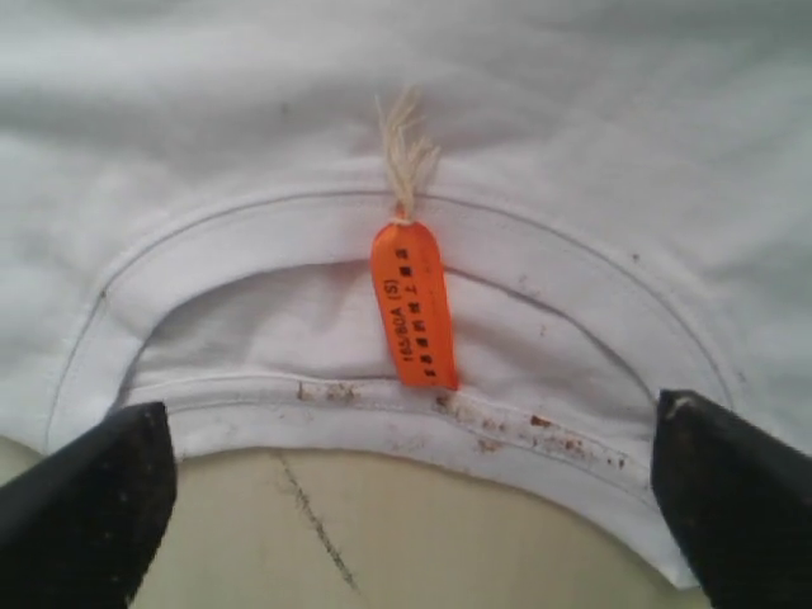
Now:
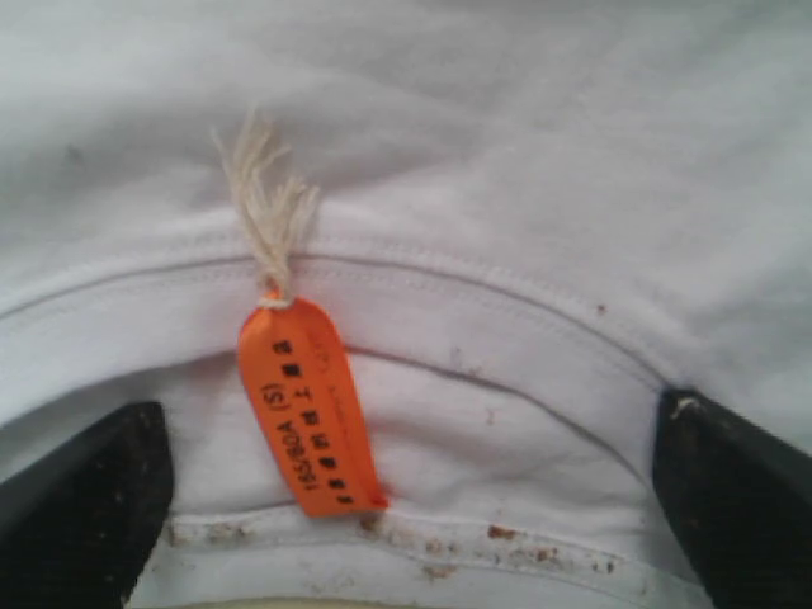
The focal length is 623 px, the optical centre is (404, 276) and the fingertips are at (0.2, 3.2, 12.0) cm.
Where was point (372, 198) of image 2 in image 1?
[476, 159]
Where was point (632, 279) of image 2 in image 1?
[660, 238]
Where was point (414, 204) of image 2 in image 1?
[505, 167]
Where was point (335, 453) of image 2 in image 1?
[428, 337]
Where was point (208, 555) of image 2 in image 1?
[324, 409]
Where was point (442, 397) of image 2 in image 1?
[509, 312]
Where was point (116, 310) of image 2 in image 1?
[290, 220]
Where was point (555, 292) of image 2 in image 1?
[602, 241]
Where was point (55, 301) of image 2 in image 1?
[251, 209]
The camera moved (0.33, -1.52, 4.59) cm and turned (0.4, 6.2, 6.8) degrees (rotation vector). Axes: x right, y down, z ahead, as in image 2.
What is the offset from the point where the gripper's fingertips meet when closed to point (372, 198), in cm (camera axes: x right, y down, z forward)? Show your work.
Match in image 1: (476, 159)
Lens distortion: small
Without the rotation = (476, 159) rotated by (-0.4, -6.2, -6.8) degrees = (394, 160)
Parallax in y = 160 - 198 = -38 px
Pixels from centre = 160 - 276 = -116 px
Depth = (focal length × move down - pixels from centre × move ahead) / parallax = (623 × (-1.52) - (-116) × 4.59) / (-38) = (-946.96 - (-532.44)) / (-38) = -414.52 / (-38) = 10.9 cm
Right of the camera = (x - centre x) × depth / focal length = (372 - 404) × 10.9 / 623 = -0.6 cm
Down from the camera = (y - centre y) × depth / focal length = (198 - 276) × 10.9 / 623 = -1.4 cm
Offset = (right, down, depth) - fingertips = (-0.6, -1.4, 10.9) - (0.2, 3.2, 12.0) = (-0.8, -4.6, -1.1) cm
Would closing now pinch that exact spot? no
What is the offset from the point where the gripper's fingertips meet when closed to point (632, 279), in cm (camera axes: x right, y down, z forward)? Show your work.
Match in image 1: (660, 238)
Lens distortion: small
Without the rotation = (660, 238) rotated by (-0.4, -6.2, -6.8) degrees = (579, 219)
Parallax in y = 219 - 279 = -60 px
Pixels from centre = 219 - 276 = -57 px
Depth = (focal length × move down - pixels from centre × move ahead) / parallax = (623 × (-1.52) - (-57) × 4.59) / (-60) = (-946.96 - (-261.63)) / (-60) = -685.33 / (-60) = 11.4 cm
Right of the camera = (x - centre x) × depth / focal length = (632 - 404) × 11.4 / 623 = 4.2 cm
Down from the camera = (y - centre y) × depth / focal length = (279 - 276) × 11.4 / 623 = 0.1 cm
Offset = (right, down, depth) - fingertips = (4.2, 0.1, 11.4) - (0.2, 3.2, 12.0) = (4.0, -3.1, -0.6) cm
Would closing now pinch that exact spot? no
